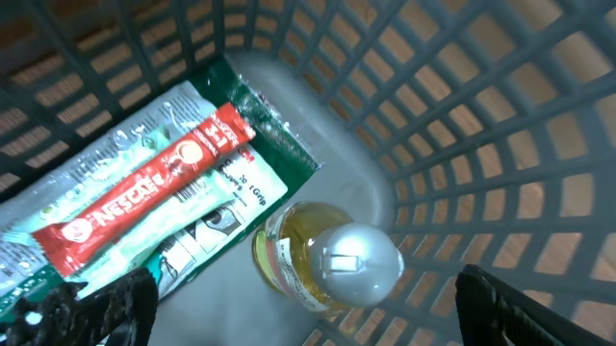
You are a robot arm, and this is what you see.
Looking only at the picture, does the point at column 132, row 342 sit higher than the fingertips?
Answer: No.
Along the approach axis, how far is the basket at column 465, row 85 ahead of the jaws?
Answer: Approx. 12.2 centimeters.
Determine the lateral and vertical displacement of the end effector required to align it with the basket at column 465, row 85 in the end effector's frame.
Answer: The gripper should go 9.5 centimeters right and 3.8 centimeters up.
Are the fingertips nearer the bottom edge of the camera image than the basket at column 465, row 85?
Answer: Yes.
